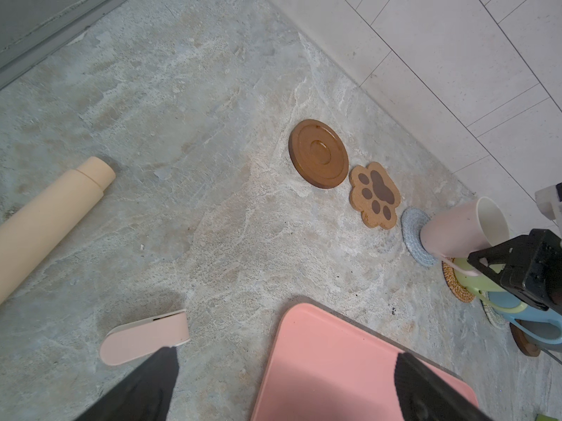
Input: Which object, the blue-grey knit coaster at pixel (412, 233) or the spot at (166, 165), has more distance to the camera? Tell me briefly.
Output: The blue-grey knit coaster at pixel (412, 233) is more distant.
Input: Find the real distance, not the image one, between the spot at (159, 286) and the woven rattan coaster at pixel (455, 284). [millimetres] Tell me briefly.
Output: Close to 507 mm.
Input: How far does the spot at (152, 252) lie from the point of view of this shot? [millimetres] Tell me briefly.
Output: 238 mm from the camera.
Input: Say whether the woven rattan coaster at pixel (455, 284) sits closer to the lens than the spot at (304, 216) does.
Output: no
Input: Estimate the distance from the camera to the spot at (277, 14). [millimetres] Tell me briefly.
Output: Maybe 445 mm.
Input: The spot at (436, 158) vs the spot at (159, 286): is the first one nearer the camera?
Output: no
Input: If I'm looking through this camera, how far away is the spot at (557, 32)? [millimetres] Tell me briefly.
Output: Depth: 368 mm.
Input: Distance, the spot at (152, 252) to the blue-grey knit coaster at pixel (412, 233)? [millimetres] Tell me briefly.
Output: Approximately 415 mm.
